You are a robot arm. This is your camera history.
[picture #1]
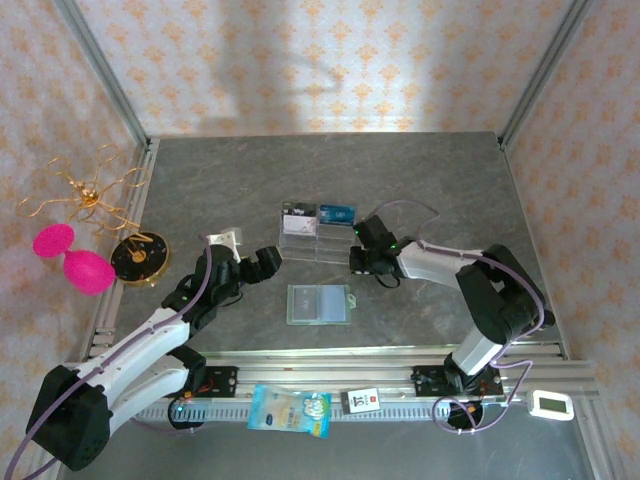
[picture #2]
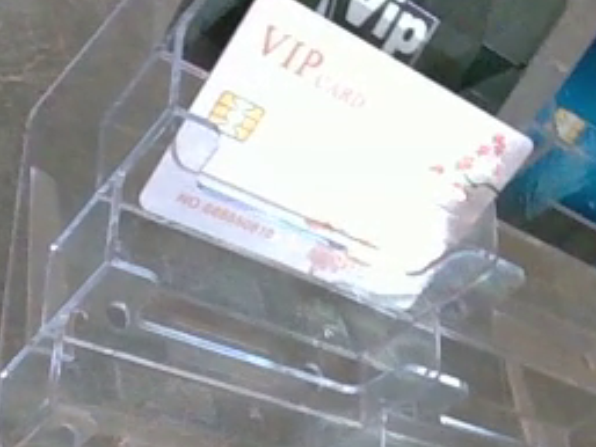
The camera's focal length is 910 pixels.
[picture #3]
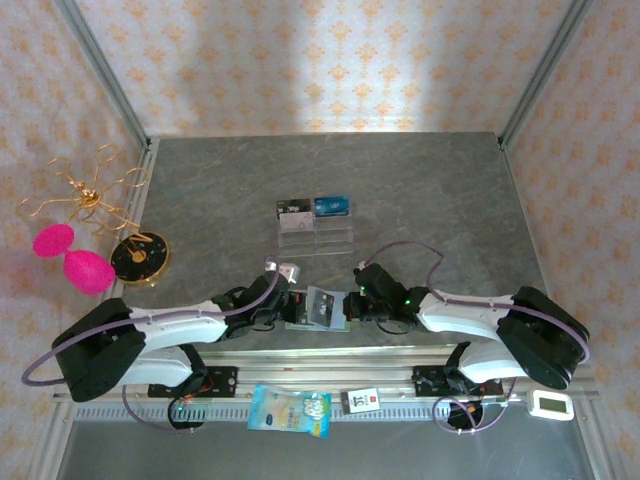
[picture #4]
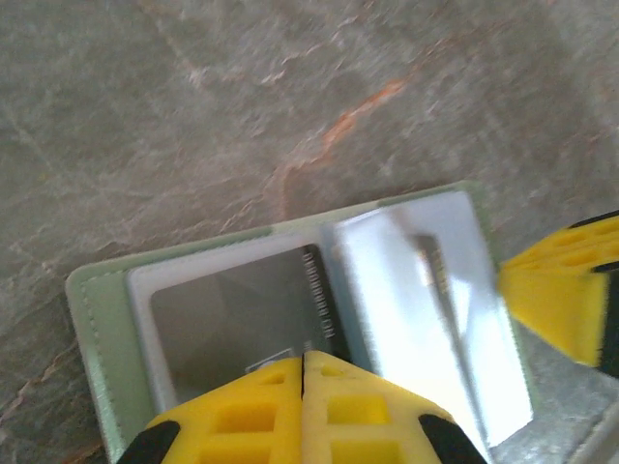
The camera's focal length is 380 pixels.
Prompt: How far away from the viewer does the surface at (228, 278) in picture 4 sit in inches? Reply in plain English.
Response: The range from the camera to the surface at (228, 278) in picture 4 is 4.3 inches.

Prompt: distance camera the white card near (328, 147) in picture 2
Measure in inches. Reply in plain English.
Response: The range from the camera to the white card near (328, 147) in picture 2 is 8.1 inches.

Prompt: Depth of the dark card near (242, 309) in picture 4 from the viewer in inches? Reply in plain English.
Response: The picture puts the dark card near (242, 309) in picture 4 at a depth of 4.3 inches.

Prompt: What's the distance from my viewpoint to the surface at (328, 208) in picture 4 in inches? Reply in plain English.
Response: The picture puts the surface at (328, 208) in picture 4 at a depth of 5.4 inches.

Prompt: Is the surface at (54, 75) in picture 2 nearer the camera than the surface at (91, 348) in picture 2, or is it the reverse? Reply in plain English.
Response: Of the surface at (54, 75) in picture 2 and the surface at (91, 348) in picture 2, nearest the camera position is the surface at (91, 348) in picture 2.

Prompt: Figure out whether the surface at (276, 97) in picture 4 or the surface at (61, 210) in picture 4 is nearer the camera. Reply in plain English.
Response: Between the surface at (61, 210) in picture 4 and the surface at (276, 97) in picture 4, the one closer to the camera is the surface at (61, 210) in picture 4.

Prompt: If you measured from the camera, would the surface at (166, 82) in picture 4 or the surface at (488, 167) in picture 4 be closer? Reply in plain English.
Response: In the depth comparison of the surface at (166, 82) in picture 4 and the surface at (488, 167) in picture 4, the closer one is the surface at (166, 82) in picture 4.

